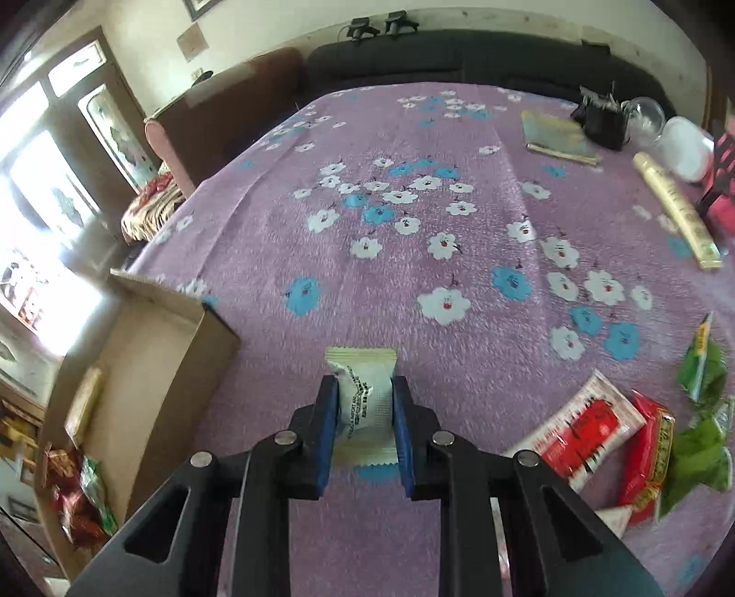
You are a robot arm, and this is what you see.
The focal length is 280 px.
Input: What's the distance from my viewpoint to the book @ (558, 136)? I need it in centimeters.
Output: Its depth is about 20.6 cm.
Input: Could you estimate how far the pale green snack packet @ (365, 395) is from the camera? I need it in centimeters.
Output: Looks like 11.1 cm.
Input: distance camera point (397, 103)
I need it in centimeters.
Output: Around 33.1 cm.
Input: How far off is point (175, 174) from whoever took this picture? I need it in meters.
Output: About 0.938 m from the camera.
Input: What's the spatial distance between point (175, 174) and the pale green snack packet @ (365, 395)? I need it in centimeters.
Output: Best guess: 133.9 cm.
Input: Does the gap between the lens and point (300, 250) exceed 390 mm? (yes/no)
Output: no
